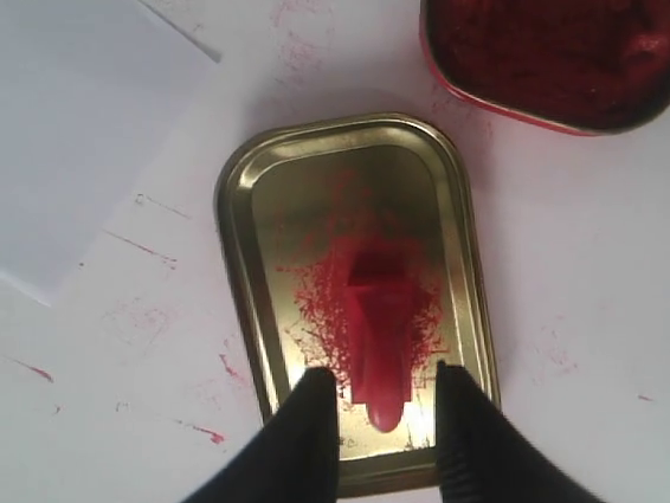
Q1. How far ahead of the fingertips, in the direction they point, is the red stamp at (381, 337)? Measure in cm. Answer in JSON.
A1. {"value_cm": 5.8}

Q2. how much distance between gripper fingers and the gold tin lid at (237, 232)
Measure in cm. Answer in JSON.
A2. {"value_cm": 10.2}

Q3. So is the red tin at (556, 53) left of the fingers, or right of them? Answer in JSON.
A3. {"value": "right"}

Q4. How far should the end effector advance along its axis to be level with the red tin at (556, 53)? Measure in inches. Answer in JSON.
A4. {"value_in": 3.6}

